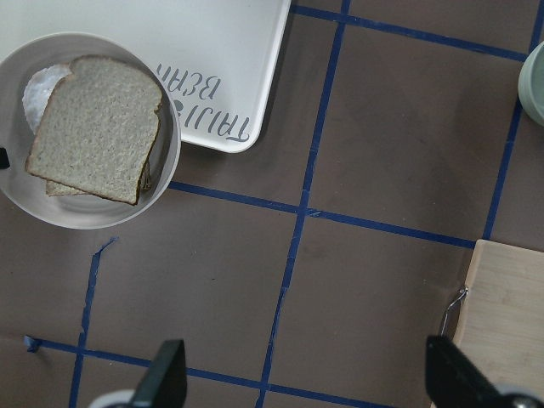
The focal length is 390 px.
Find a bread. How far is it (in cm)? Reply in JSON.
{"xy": [99, 125], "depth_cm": 37.6}
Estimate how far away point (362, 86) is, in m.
0.483
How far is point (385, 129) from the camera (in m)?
0.488
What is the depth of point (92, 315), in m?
0.509
